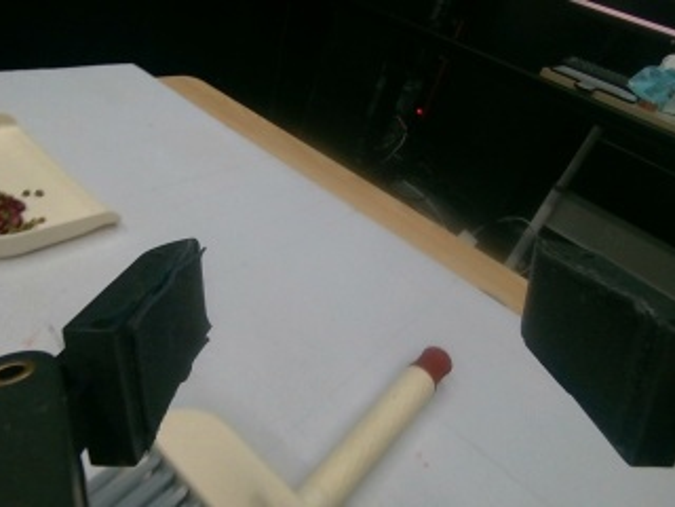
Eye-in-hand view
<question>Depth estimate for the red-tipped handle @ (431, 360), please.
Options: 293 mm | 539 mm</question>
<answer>293 mm</answer>
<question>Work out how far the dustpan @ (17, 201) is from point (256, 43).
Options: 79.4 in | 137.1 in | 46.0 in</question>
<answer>46.0 in</answer>
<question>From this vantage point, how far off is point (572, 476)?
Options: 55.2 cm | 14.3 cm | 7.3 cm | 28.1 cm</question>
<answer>28.1 cm</answer>
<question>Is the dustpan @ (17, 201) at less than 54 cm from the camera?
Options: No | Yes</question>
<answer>Yes</answer>
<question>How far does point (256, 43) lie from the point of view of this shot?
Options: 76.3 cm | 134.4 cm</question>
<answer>134.4 cm</answer>
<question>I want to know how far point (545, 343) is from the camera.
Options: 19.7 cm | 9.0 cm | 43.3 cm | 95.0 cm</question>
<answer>9.0 cm</answer>
